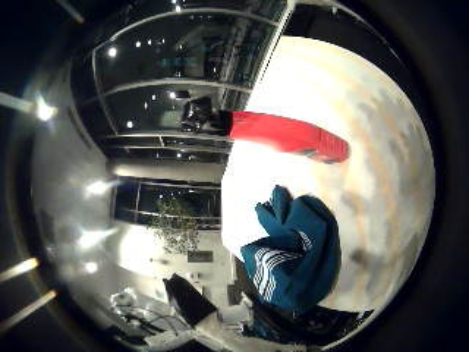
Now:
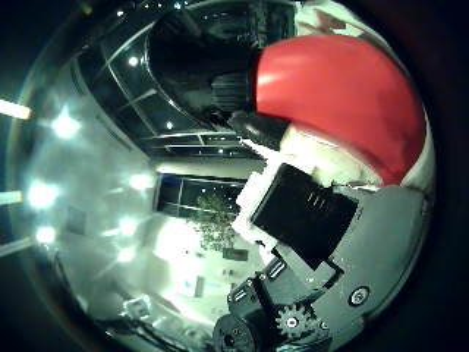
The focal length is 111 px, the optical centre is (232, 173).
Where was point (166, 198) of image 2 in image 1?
[122, 204]
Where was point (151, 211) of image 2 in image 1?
[110, 219]
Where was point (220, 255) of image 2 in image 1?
[185, 260]
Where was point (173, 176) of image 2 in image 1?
[130, 180]
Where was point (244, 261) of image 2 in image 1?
[209, 263]
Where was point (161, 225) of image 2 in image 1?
[121, 233]
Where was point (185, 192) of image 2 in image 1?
[142, 197]
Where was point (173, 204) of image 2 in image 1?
[131, 210]
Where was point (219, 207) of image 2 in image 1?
[179, 211]
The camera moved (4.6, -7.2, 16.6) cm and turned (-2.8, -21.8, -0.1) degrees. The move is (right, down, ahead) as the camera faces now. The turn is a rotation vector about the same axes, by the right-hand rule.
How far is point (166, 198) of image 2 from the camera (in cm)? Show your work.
In image 1: (122, 204)
Lens distortion: too large to triangulate
Estimated depth: about 408.6 cm
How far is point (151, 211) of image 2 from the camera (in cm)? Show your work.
In image 1: (110, 219)
Lens distortion: too large to triangulate
Estimated depth: about 360.3 cm
